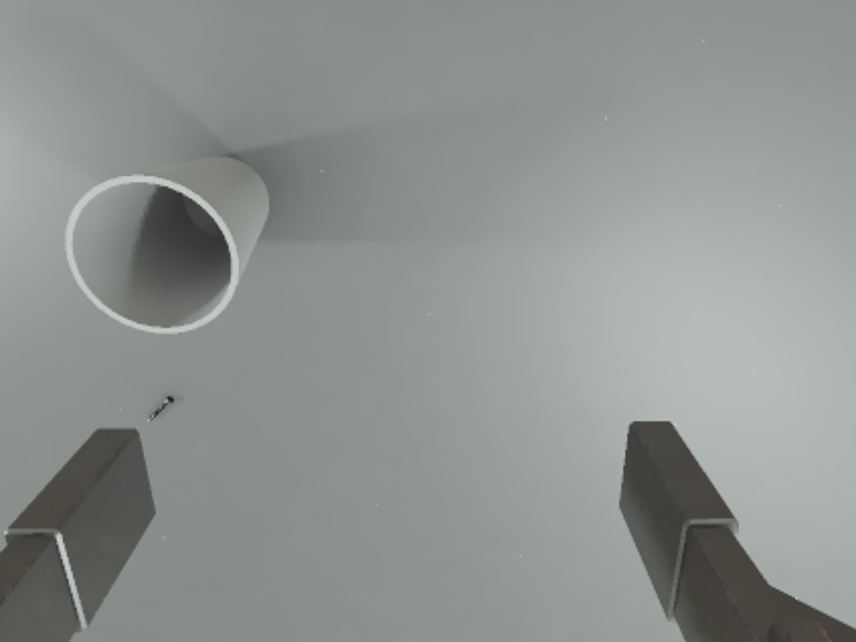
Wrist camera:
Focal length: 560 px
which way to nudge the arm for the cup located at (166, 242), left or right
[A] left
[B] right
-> [A]
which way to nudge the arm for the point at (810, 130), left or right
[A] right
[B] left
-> [A]
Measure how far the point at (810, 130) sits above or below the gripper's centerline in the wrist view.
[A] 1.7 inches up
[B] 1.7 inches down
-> [A]
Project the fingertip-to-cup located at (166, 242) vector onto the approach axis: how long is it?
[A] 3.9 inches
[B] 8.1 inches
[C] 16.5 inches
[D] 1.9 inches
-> [B]
